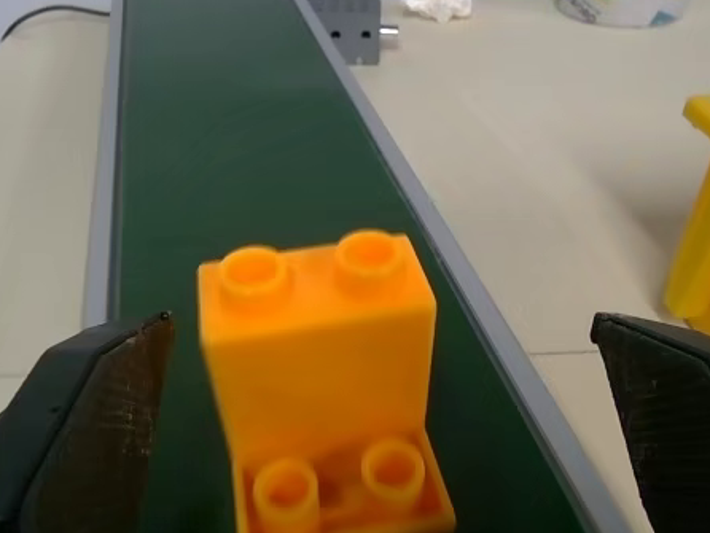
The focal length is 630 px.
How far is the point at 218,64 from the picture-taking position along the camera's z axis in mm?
250

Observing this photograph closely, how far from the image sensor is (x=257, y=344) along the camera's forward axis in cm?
8.6

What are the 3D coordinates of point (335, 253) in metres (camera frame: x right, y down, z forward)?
(-0.003, -0.002, 0.096)

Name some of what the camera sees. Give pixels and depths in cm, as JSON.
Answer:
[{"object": "block", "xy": [320, 389], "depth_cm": 9.6}]

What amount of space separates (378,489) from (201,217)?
0.323 ft

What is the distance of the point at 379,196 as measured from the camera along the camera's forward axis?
0.578 ft

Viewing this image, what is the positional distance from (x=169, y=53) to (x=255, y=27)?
43 millimetres

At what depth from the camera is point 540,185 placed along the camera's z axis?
12.38 inches

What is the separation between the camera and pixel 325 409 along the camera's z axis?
3.91 inches

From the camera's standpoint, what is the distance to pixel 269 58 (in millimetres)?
253

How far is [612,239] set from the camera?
0.923 feet

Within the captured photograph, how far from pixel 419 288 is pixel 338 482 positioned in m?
0.035

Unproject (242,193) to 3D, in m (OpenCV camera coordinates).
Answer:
(-0.032, -0.021, 0.178)

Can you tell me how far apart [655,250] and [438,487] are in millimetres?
210

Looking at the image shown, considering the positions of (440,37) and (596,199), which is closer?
(596,199)

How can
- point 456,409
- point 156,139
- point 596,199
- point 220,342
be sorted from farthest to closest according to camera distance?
1. point 596,199
2. point 156,139
3. point 456,409
4. point 220,342

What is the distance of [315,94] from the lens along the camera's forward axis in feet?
0.741

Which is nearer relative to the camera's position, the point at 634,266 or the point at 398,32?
the point at 634,266
